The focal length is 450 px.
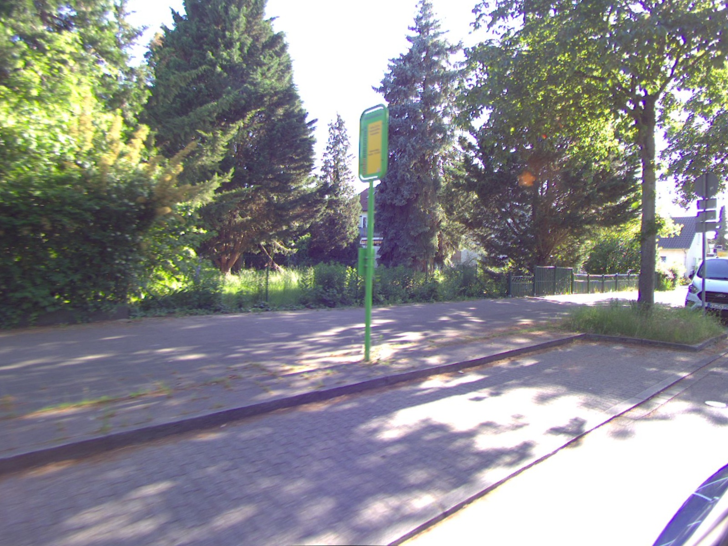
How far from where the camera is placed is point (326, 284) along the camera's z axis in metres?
11.8

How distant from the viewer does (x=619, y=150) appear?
13318 millimetres

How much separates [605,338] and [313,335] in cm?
593

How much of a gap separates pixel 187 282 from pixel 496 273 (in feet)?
47.8

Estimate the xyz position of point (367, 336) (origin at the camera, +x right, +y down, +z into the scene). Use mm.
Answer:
(57, 990, 7402)

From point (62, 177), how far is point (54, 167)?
42 cm

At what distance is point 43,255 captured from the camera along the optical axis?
6.87 m

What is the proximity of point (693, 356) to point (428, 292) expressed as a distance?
22.7 ft

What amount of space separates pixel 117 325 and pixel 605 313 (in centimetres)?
956

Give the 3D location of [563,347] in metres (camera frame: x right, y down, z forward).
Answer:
(3.51, 1.27, 8.15)

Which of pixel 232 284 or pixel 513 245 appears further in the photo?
pixel 513 245

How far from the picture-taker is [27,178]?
21.2ft

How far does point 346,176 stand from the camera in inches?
1276

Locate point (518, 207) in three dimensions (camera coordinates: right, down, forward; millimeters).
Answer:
(7081, -2918, 21145)

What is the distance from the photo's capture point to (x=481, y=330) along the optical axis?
8.61 meters

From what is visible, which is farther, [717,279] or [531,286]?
[531,286]

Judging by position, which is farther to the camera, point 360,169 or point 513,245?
point 513,245

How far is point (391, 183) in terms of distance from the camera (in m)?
24.1

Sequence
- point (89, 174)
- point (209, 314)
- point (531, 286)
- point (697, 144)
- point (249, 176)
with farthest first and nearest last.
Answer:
point (697, 144), point (249, 176), point (531, 286), point (209, 314), point (89, 174)

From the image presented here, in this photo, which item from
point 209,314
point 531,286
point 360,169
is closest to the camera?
point 360,169

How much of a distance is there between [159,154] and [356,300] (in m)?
5.98

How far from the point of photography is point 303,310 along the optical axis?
9940 mm

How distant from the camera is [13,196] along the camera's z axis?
6393mm
